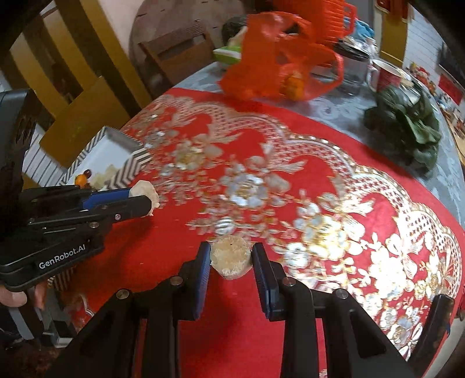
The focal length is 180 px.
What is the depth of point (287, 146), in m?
0.235
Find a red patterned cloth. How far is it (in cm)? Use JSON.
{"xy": [255, 171], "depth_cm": 22.6}
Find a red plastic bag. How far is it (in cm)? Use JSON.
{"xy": [276, 60], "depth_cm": 18.5}
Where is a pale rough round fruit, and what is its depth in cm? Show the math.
Position in the image: (230, 255)
Endpoints: (228, 235), (233, 279)
Size in pixels = √((233 - 228)² + (279 - 235)²) = 44 px
True size ≈ 3.0 cm
Depth = focal length · true size / size in pixels = 180 · 3.0 / 44 = 12.3 cm
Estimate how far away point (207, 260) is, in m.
0.101
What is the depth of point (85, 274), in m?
0.207
